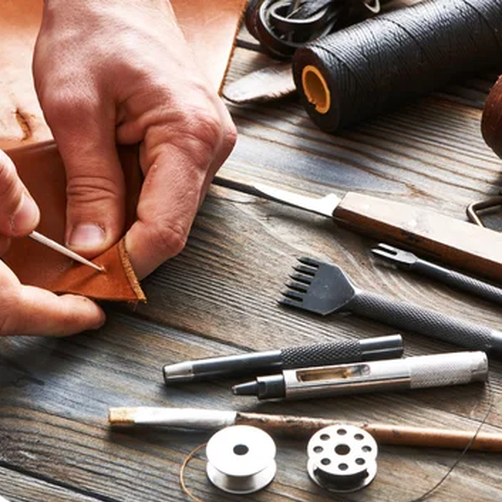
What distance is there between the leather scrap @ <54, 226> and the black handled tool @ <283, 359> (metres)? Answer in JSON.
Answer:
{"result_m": 0.113}
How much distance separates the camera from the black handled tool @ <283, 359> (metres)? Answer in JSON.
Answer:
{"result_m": 0.644}
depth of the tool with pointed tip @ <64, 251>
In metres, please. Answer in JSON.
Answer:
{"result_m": 0.671}
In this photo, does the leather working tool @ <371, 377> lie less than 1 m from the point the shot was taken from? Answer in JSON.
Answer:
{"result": true}
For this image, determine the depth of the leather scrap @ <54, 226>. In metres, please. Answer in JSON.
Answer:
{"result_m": 0.695}
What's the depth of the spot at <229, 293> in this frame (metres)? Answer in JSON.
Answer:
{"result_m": 0.683}
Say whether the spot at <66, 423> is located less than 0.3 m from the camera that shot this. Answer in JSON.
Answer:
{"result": false}
